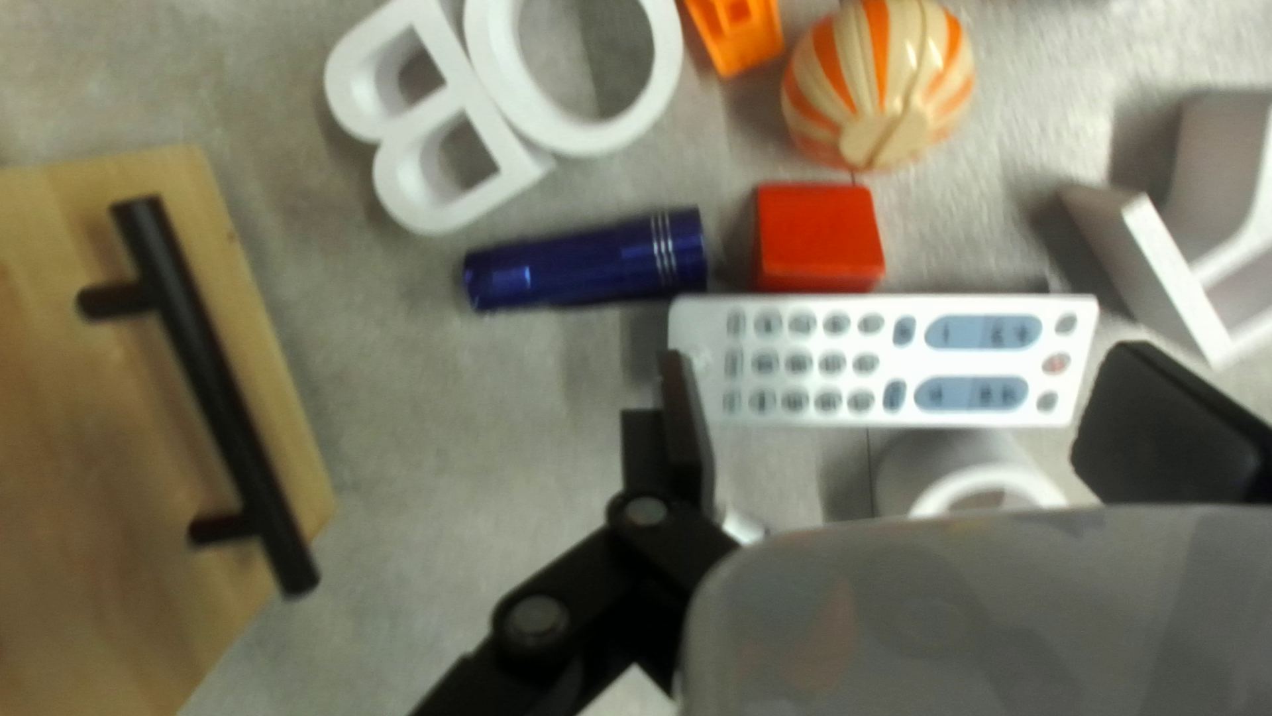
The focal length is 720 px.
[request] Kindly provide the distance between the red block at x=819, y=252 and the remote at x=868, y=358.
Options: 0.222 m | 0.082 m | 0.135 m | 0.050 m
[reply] 0.050 m
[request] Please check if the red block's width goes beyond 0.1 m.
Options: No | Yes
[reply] No
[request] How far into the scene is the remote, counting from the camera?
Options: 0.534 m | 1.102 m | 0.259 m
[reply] 0.259 m
